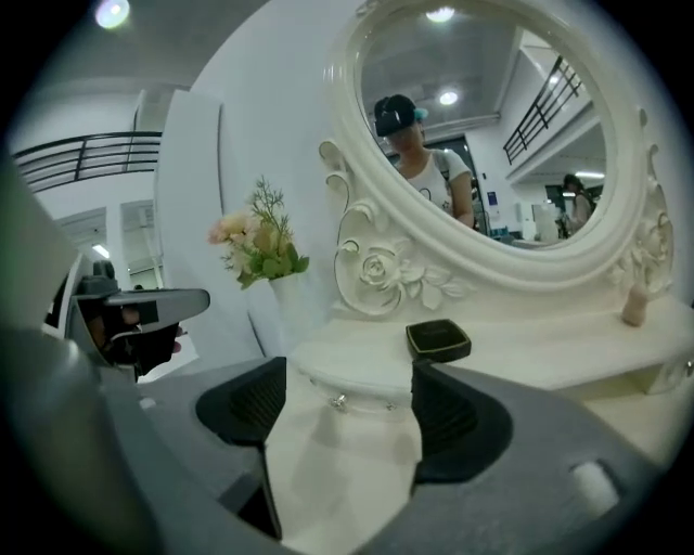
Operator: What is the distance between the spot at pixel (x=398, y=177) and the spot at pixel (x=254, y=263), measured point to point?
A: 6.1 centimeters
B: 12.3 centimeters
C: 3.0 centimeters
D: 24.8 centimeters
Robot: D
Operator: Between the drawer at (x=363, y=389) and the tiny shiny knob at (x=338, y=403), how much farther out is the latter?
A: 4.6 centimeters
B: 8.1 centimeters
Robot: A
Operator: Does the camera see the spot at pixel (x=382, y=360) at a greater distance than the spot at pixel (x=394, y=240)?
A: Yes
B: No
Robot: B
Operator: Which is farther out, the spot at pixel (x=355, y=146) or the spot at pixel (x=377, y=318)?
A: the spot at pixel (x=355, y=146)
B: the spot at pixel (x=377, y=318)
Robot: B
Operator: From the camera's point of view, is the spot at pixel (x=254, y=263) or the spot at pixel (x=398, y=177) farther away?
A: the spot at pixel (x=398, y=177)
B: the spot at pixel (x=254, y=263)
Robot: B
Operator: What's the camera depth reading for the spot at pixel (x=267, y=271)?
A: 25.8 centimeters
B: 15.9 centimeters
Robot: A
